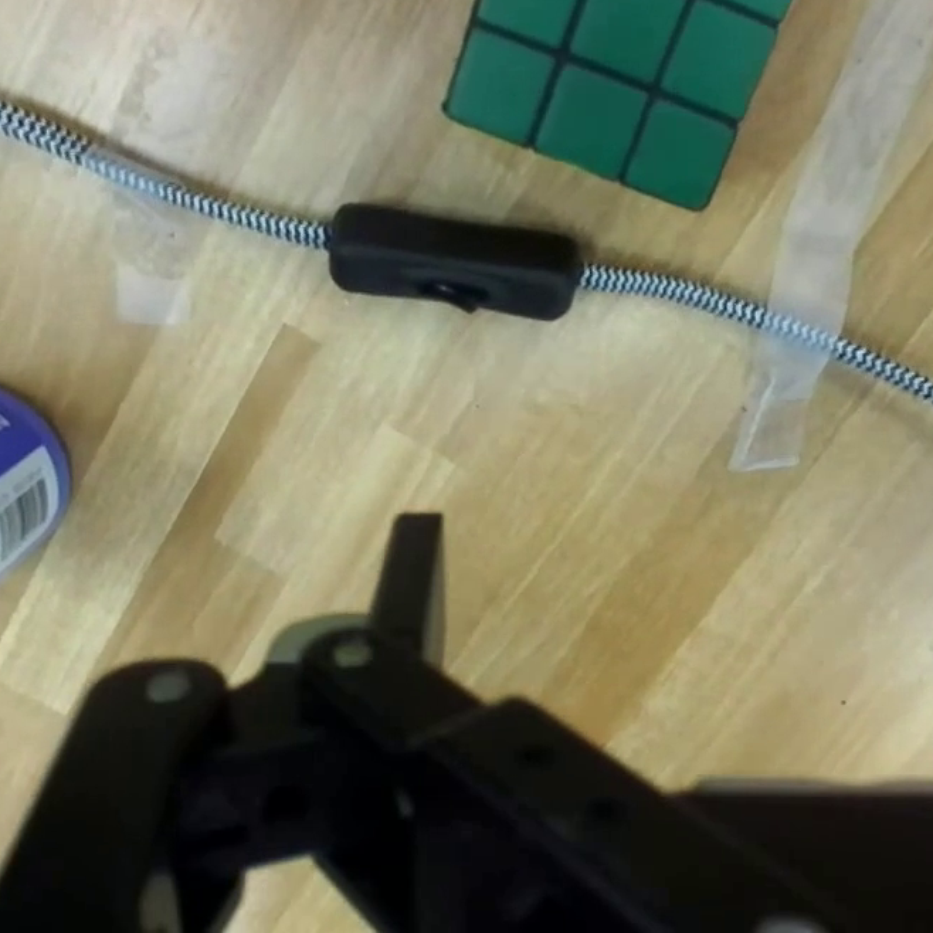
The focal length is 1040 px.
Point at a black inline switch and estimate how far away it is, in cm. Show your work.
Pixel: (423, 257)
Edge pixels: (328, 244), (579, 282)
Apparent size = √((579 − 328)² + (282 − 244)²) = 254 px
True size ≈ 5.9 cm
Depth = focal length × true size / apparent size = 1040 × 5.9 / 254 = 24.2 cm
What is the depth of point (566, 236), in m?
0.25
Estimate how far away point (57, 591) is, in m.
0.29
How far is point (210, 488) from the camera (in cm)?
27.9
